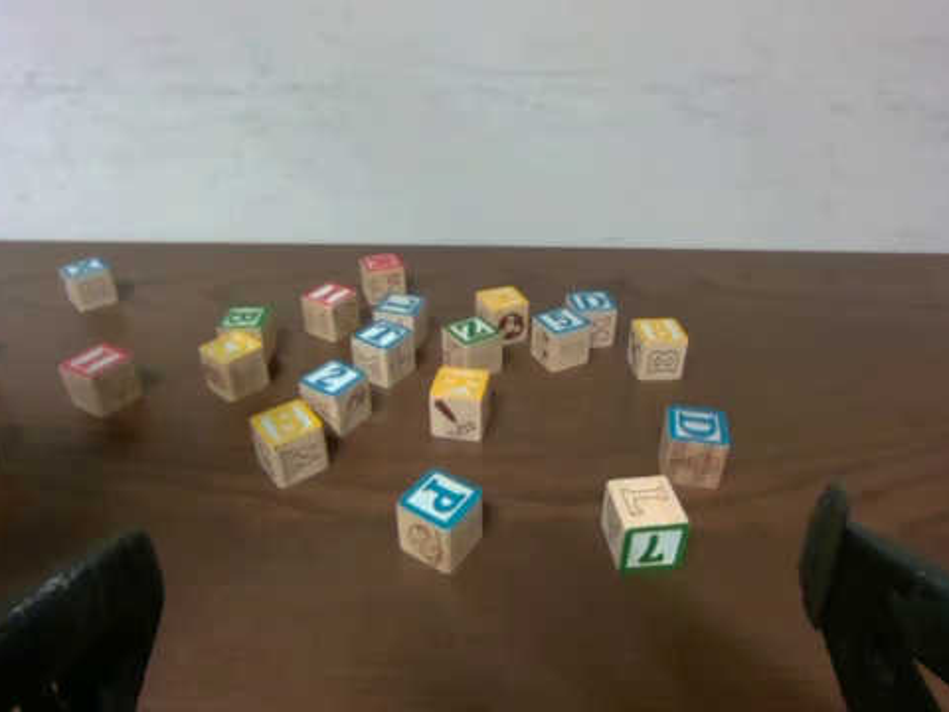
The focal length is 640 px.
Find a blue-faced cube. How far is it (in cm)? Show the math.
Location: (439, 505)
Edges: (400, 499), (479, 539)
Apparent size = √((479 − 400)² + (539 − 499)²) = 89 px
Real size ≈ 4.2 cm
Depth = focal length × real size / apparent size = 640 × 4.2 / 89 = 30.2 cm
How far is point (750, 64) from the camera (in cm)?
53.9
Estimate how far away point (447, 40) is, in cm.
53.5
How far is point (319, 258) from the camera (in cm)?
60.3
